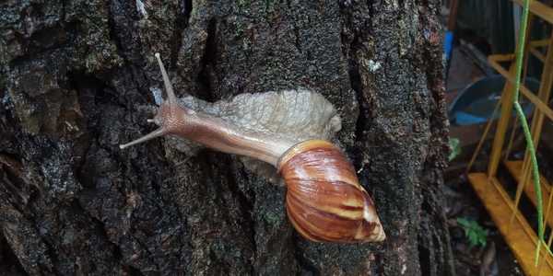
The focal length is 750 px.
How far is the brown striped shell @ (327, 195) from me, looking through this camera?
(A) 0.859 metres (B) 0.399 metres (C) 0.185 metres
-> B
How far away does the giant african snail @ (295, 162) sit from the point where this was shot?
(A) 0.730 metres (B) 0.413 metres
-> B
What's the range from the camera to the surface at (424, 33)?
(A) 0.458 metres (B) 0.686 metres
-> A
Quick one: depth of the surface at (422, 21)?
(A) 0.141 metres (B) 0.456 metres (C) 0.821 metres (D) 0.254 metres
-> B
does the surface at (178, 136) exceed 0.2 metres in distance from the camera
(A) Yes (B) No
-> A
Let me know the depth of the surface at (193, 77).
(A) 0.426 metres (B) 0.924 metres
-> A
